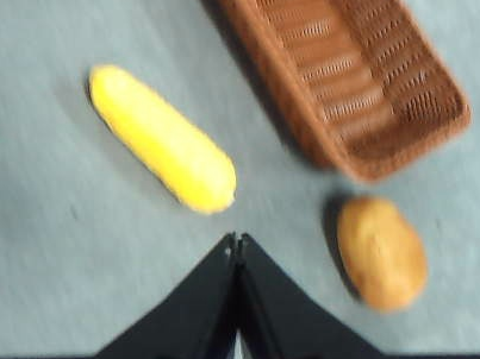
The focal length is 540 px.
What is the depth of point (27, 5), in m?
0.41
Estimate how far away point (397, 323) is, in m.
0.46
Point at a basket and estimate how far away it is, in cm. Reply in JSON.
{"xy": [363, 92], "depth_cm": 55.3}
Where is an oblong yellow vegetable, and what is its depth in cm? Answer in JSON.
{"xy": [170, 145], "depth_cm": 37.7}
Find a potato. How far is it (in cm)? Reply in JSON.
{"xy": [382, 252], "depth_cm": 41.1}
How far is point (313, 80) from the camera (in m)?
0.53
